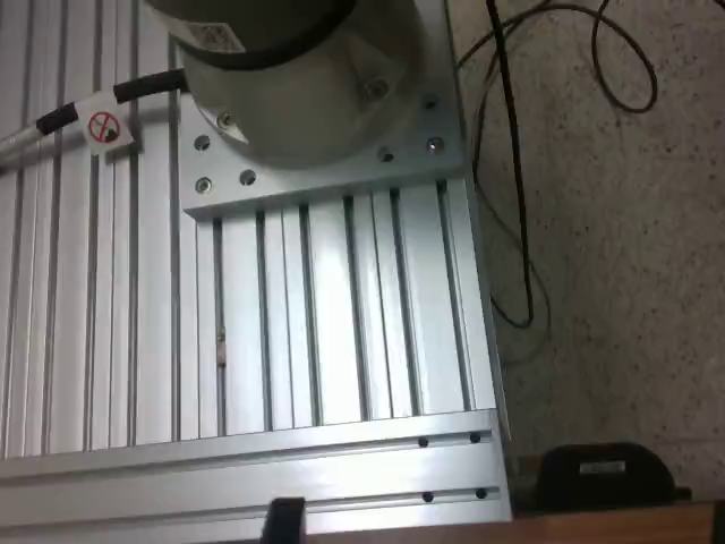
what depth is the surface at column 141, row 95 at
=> about 0.478 m
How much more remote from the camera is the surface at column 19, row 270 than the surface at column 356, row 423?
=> about 0.093 m
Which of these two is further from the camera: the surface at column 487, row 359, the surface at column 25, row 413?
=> the surface at column 25, row 413
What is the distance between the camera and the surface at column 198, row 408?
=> about 0.432 m
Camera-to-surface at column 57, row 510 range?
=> about 0.433 m
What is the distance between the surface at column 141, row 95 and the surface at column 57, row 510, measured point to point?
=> about 0.275 m
